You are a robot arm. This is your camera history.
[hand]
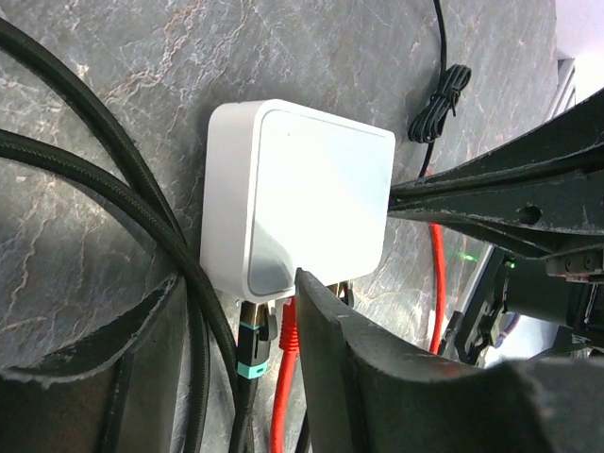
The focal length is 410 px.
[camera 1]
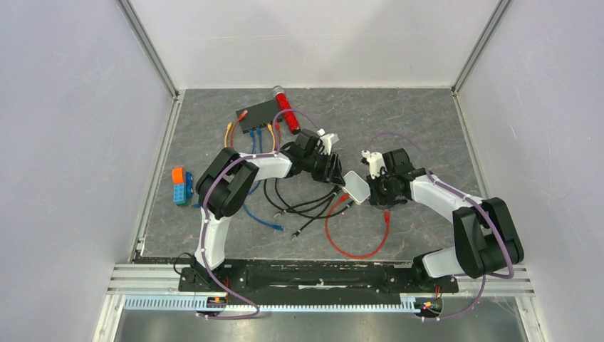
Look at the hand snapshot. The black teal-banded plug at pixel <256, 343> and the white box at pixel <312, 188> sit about 6.2cm from each other.
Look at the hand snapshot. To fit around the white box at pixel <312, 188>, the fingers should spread 6.9cm.
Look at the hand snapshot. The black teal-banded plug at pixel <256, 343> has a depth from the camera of 15.3cm.
